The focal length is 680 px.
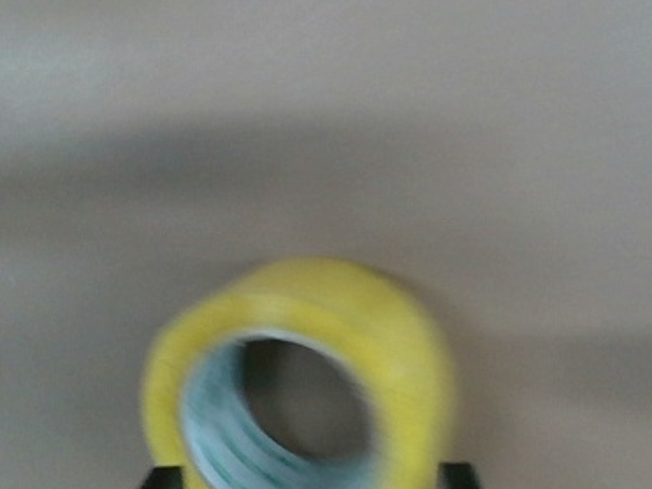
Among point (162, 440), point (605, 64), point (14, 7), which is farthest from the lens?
point (14, 7)

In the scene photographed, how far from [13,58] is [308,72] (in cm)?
13.7

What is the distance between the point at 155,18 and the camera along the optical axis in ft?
0.91

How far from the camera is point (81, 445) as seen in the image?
33.4 cm

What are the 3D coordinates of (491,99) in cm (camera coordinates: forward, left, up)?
(24.2, -6.0, 5.2)

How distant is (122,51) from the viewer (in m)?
0.28

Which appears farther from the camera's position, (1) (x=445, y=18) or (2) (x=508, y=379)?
(2) (x=508, y=379)

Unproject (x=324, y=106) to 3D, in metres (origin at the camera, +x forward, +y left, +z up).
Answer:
(0.261, 0.000, 0.053)

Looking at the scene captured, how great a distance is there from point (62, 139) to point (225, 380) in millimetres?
128

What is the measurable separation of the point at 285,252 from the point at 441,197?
0.222 ft

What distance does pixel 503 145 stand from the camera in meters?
0.24

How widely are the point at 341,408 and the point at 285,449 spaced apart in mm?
32

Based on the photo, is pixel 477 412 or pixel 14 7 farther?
pixel 14 7

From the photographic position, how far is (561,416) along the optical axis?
25.7 cm

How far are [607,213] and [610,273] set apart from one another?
0.02 meters

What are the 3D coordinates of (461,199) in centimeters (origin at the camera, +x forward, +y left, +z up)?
(25.3, -5.1, 1.7)

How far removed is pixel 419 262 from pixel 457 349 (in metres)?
0.04

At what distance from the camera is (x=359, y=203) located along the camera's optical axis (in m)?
0.27

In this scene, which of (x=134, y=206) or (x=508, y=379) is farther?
(x=134, y=206)

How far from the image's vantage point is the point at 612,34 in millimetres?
225

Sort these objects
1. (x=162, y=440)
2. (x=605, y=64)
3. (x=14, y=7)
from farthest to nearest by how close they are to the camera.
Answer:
(x=14, y=7), (x=162, y=440), (x=605, y=64)

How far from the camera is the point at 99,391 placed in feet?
1.06

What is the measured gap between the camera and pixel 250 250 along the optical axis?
0.931 feet
